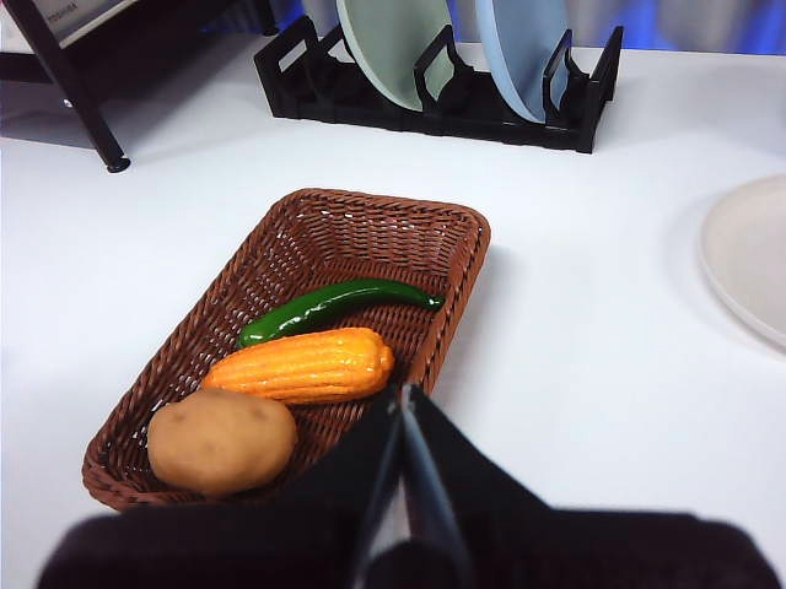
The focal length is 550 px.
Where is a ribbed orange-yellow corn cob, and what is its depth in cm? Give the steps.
Position in the image: (337, 365)
Opposite edges: (203, 385), (394, 356)
Span in pixels = sqrt((394 - 203)^2 + (385 - 356)^2) = 193 px
Actual span ≈ 13.1 cm
Depth = focal length * actual span / span in pixels = 550 * 13.1 / 193 = 37.3 cm
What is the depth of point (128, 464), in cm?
34.7
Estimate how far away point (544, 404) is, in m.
0.394
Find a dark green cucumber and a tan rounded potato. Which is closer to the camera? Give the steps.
Dark green cucumber: at (321, 306), depth ≈ 42.2 cm
Tan rounded potato: at (219, 442), depth ≈ 32.2 cm
Depths: 32.2 < 42.2
Answer: tan rounded potato
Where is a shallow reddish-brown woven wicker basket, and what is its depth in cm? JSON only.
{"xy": [321, 238], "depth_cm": 49.8}
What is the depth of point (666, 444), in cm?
36.2
